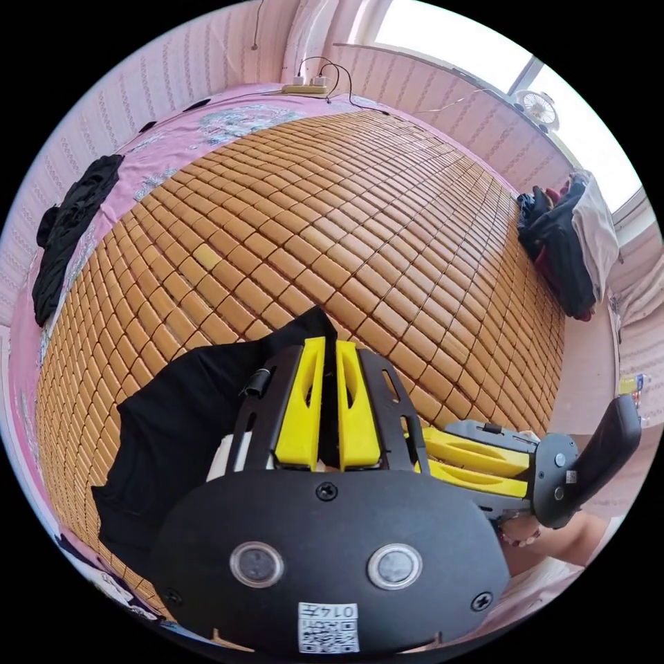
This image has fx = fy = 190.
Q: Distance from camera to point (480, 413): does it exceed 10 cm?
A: Yes
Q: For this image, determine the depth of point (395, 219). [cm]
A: 22.8 cm
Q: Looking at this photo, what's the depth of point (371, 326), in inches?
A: 7.3 in
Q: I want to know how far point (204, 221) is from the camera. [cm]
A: 18.2 cm
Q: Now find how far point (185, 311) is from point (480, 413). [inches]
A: 13.3 in
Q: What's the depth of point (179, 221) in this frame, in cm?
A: 17.7 cm
